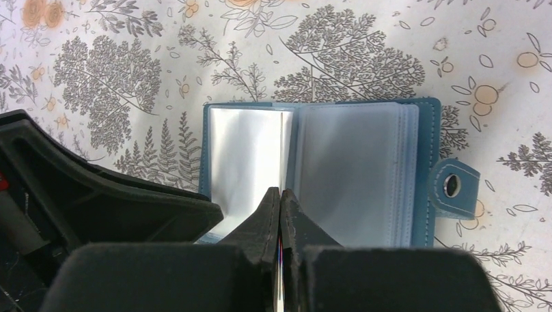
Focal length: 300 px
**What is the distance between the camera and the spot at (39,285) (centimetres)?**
The camera is 11.9 centimetres from the spot at (39,285).

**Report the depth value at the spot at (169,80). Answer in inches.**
9.7 inches or so.

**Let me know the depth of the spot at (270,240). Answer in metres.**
Around 0.083 metres.

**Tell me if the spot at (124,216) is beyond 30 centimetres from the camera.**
no

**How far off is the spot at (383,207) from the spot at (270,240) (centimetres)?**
Roughly 10.8 centimetres in a straight line.

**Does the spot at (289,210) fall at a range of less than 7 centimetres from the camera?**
no

